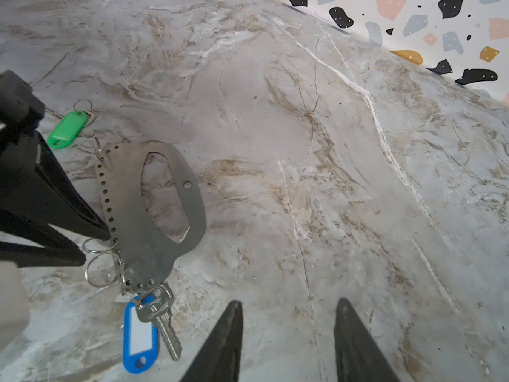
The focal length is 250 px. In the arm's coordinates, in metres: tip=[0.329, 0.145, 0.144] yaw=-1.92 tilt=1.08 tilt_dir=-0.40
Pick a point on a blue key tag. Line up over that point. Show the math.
Blue key tag: at (140, 354)
Spot straight below the gripper: (268, 337)
Offset right in the picture ≈ -0.093 m
Offset up in the picture ≈ -0.010 m
Picture right, in the arm's axes = (cos(yaw), sin(yaw)) = (cos(-1.92), sin(-1.92)) = (-0.342, -0.940)
Picture up, in the arm's axes = (-sin(yaw), cos(yaw)) = (0.940, -0.342)
Move = offset right · picture right + offset up · picture up = -0.093 · (-0.342, -0.940) + (-0.010) · (0.940, -0.342) = (0.022, 0.091) m
Goal = tip + move = (0.329, 0.145) + (0.022, 0.091) = (0.351, 0.236) m
Distance to move = √(0.022² + 0.091²) = 0.094 m
Lined up already (within 0.02 m)? 0.094 ≥ 0.02, so no
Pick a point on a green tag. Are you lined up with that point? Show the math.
Green tag: at (62, 137)
Spot straight below the gripper: (268, 337)
Offset right in the picture ≈ -0.223 m
Offset up in the picture ≈ 0.165 m
Picture right, in the arm's axes = (cos(yaw), sin(yaw)) = (cos(-1.92), sin(-1.92)) = (-0.342, -0.940)
Picture up, in the arm's axes = (-sin(yaw), cos(yaw)) = (0.940, -0.342)
Move = offset right · picture right + offset up · picture up = -0.223 · (-0.342, -0.940) + 0.165 · (0.940, -0.342) = (0.231, 0.153) m
Goal = tip + move = (0.329, 0.145) + (0.231, 0.153) = (0.560, 0.298) m
Distance to move = √(0.231² + 0.153²) = 0.277 m
Lined up (within 0.02 m)? 0.277 ≥ 0.02, so no
